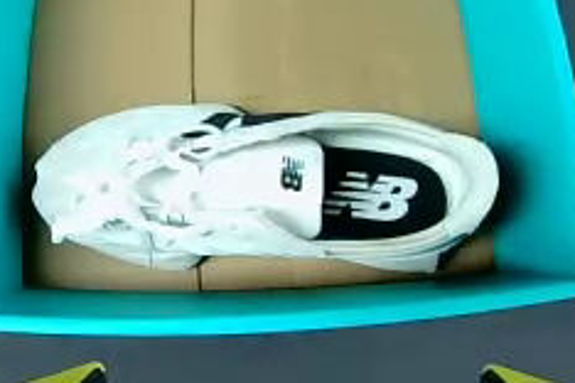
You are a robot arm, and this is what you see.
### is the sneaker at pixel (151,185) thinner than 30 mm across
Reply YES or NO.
NO

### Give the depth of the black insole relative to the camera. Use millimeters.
313 mm

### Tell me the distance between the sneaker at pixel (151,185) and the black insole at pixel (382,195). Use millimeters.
137 mm

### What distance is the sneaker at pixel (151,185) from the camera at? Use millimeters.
283 mm

